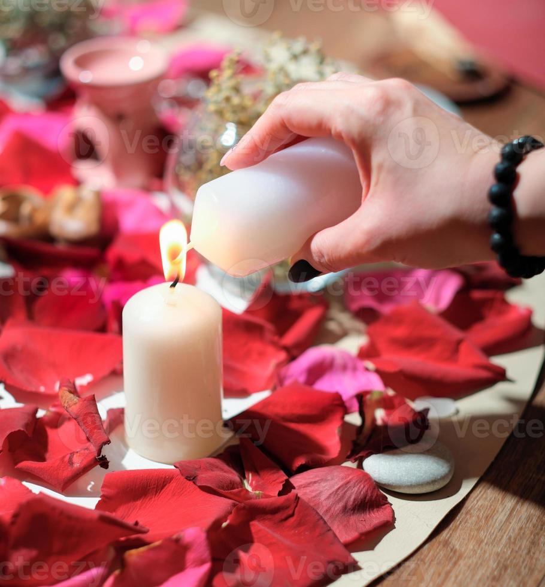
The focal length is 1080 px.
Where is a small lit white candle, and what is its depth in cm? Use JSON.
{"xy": [173, 363], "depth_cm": 43.6}
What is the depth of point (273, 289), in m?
0.55
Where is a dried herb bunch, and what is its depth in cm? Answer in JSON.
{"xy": [243, 102], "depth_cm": 53.0}
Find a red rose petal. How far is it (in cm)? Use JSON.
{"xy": [426, 356], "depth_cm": 51.3}
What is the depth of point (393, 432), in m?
0.46
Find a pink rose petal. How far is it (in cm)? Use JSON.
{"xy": [332, 374], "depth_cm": 49.9}
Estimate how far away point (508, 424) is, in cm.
48.2
